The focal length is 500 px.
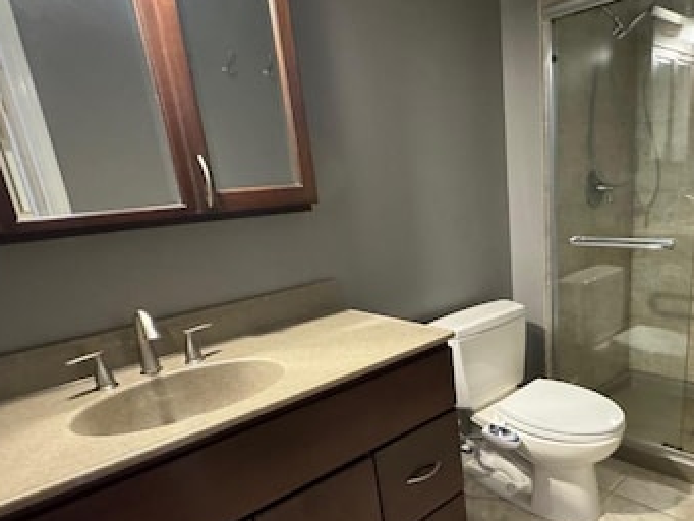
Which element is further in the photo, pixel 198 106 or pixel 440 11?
pixel 440 11

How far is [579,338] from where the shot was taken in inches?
88.8

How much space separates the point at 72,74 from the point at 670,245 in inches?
77.3

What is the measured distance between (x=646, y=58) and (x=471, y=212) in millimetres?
1029

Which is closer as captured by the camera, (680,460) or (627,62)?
(680,460)

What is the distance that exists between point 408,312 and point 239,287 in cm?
64

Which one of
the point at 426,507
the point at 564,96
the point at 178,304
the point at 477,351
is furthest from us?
the point at 564,96

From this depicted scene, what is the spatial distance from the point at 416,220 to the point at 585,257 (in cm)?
89

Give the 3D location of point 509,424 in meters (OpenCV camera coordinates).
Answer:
(0.57, 0.57, 1.61)

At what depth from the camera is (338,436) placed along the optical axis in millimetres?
1088

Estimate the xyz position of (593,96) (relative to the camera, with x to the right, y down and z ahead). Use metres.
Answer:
(1.10, -0.71, 2.18)

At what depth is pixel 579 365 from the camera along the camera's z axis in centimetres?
226

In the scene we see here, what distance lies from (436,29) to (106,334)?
148 centimetres

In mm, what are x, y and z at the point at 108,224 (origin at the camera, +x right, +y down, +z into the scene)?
(-504, -58, 1328)

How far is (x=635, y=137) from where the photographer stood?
2246 millimetres

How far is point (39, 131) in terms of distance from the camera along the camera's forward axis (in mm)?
1310

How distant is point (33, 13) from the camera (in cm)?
134

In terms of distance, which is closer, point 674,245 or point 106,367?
point 106,367

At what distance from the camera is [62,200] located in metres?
1.30

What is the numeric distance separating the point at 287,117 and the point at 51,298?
2.42 feet

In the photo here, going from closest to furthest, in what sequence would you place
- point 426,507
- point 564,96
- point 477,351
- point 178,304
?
point 426,507, point 178,304, point 477,351, point 564,96

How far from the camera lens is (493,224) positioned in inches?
85.8

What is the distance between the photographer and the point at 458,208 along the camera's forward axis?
2.05m
